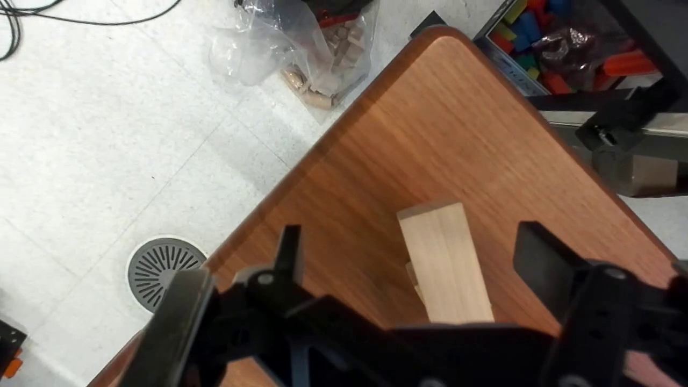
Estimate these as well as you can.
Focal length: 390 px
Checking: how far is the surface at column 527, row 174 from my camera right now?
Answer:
22.6 cm
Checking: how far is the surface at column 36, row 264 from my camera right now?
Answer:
109.7 cm
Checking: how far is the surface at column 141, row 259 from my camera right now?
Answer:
109.8 cm
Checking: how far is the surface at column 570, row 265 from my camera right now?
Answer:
12.7 cm
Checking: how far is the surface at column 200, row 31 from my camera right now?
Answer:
97.2 cm
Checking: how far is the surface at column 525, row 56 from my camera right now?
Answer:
90.1 cm
